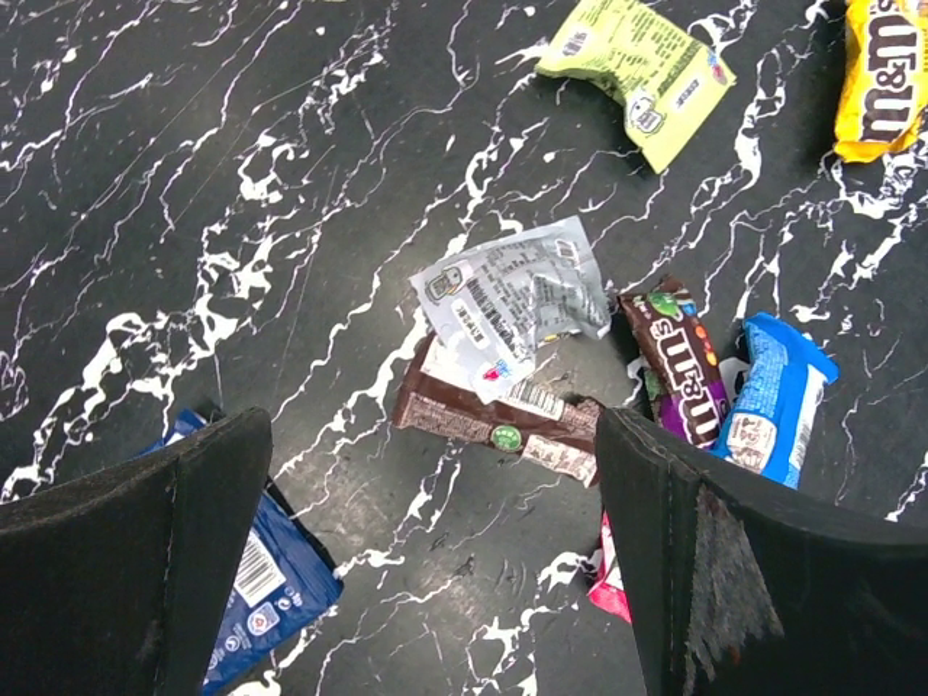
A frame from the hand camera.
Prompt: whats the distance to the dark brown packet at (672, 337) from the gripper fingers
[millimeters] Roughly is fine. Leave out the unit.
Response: 197

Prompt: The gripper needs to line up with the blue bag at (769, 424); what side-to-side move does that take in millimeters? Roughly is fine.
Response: 161 right

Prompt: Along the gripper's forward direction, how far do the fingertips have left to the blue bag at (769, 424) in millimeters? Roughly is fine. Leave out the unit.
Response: 68

